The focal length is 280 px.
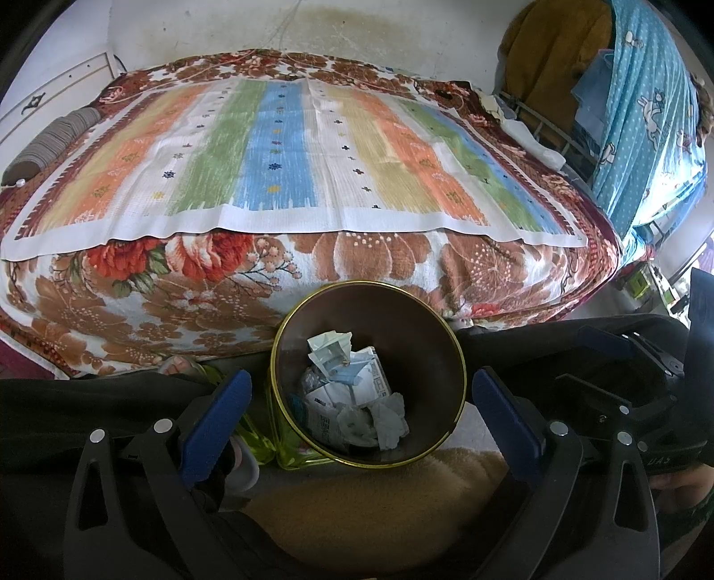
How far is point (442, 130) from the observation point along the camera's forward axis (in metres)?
0.755

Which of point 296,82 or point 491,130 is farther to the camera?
point 491,130

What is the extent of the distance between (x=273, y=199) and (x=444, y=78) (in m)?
1.409

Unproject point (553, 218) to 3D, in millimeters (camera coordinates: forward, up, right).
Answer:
(576, 202, 508)

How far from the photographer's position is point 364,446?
0.366 m

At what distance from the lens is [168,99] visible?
1.812 ft

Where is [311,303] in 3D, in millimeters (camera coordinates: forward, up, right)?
(354, -11, -65)

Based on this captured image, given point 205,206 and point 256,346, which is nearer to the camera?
point 205,206

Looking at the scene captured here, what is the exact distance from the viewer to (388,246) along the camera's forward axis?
37.4 cm

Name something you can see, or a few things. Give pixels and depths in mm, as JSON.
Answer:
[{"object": "bed", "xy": [312, 277], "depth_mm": 361}, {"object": "striped cloth", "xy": [285, 161], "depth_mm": 417}]

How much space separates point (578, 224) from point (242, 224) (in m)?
0.849

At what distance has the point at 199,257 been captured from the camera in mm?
295

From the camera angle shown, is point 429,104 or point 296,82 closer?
point 296,82

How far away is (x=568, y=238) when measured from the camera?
546 mm

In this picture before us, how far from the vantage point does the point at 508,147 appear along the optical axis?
915mm

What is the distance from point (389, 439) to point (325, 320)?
0.208 meters

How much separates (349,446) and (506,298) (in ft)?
1.370

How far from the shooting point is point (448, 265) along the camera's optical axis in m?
0.413
